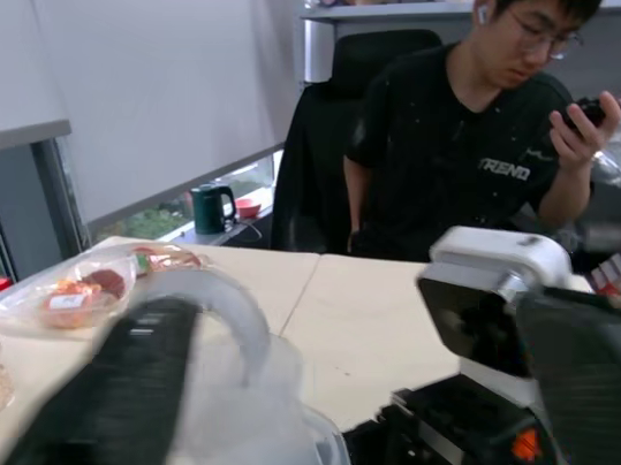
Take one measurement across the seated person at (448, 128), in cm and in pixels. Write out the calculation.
Real size ≈ 47.7 cm
Edges: (350, 136), (620, 116)
Size in pixels = √((620 − 350)² + (136 − 116)²) = 271 px
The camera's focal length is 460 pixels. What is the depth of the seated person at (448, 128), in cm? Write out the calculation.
Distance from the camera = focal length × real size / size in pixels = 460 × 47.7 / 271 = 81.0 cm
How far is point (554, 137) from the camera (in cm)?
76.9
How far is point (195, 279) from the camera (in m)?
0.098
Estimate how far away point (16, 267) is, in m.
0.966
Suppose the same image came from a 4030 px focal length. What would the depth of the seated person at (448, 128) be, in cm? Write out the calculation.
Distance from the camera = focal length × real size / size in pixels = 4030 × 47.7 / 271 = 709.3 cm
